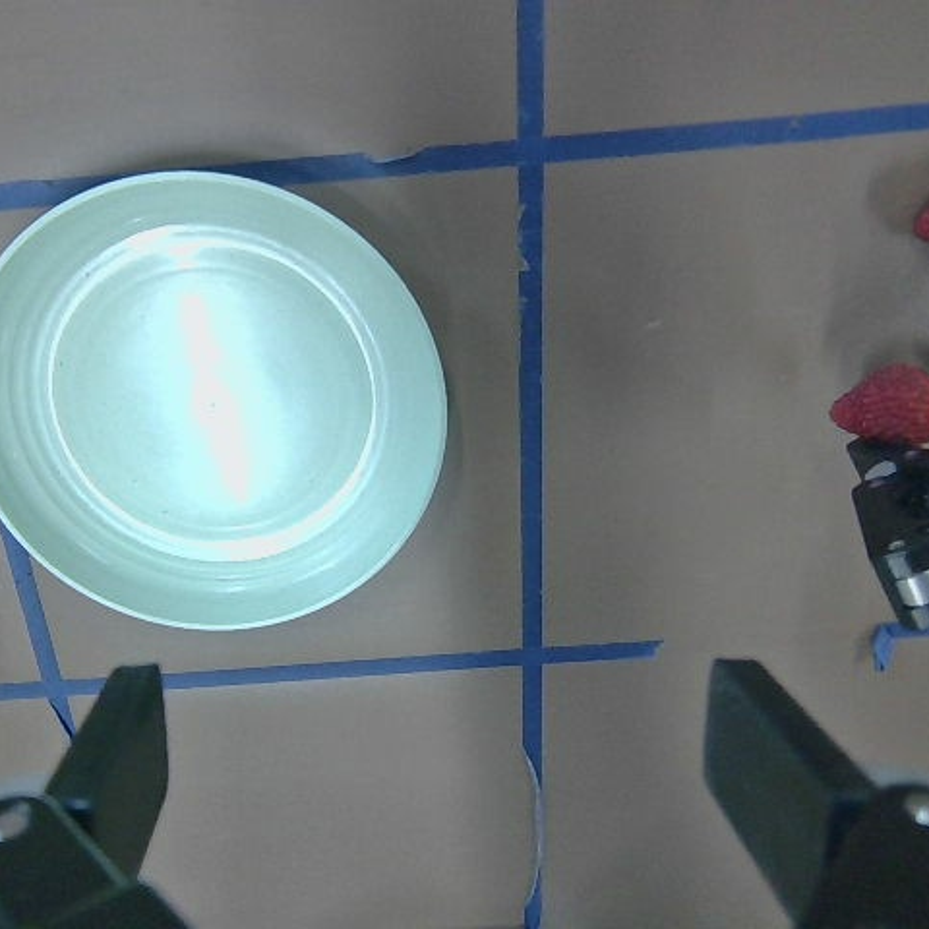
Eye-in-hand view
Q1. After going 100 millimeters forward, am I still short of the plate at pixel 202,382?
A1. yes

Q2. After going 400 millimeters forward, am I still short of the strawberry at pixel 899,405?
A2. no

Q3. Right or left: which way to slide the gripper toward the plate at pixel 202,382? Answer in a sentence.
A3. From the hand's current position, the plate at pixel 202,382 is to the left.

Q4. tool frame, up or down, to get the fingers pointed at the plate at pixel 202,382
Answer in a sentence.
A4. To aim directly at the plate at pixel 202,382, the end effector must shift, in its own frame, up.

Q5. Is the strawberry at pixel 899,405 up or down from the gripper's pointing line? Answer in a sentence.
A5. For pointing at the strawberry at pixel 899,405, the required vertical shift in the gripper's frame is up.

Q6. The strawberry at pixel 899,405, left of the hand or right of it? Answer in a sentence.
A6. Relative to the end effector, the strawberry at pixel 899,405 falls on the right.

